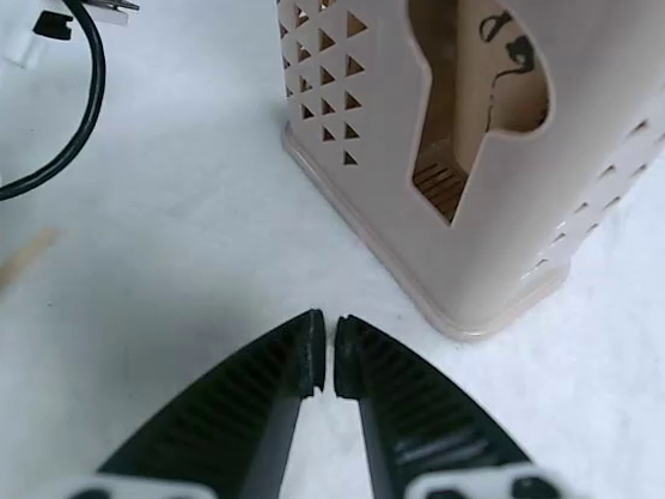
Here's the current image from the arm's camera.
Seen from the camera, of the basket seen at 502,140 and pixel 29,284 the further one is pixel 29,284.
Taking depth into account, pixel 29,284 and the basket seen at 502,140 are 7.8 in apart.
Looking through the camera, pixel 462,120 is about 6.0 in away.
